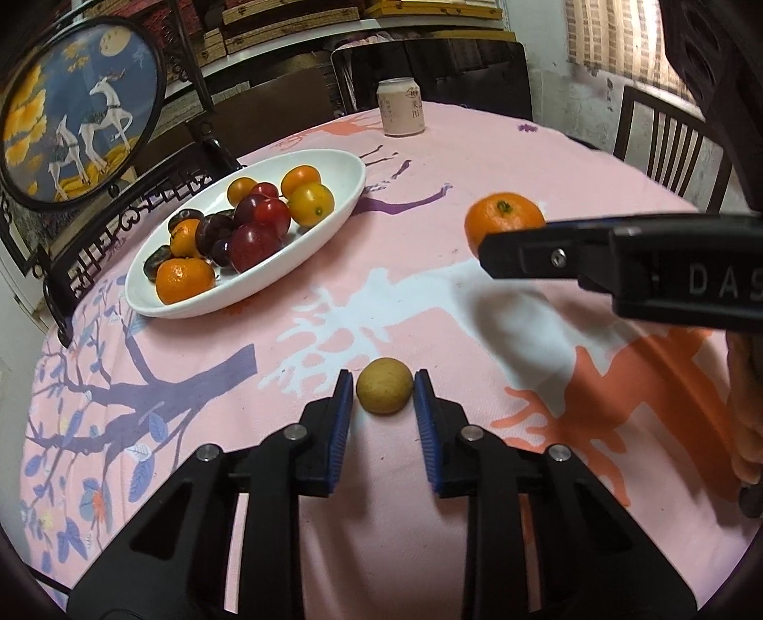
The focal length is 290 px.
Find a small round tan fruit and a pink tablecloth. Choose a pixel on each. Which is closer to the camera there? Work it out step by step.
Small round tan fruit: at (384, 387), depth ≈ 12.0 cm
Pink tablecloth: at (429, 158), depth ≈ 30.6 cm
Compare the depths: 12.0 < 30.6
Answer: small round tan fruit
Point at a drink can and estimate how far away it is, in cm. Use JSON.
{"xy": [400, 108], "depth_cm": 35.6}
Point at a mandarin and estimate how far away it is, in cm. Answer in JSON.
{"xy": [502, 214], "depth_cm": 11.0}
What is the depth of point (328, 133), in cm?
47.7
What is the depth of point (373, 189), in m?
0.273
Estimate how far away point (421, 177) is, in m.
0.274
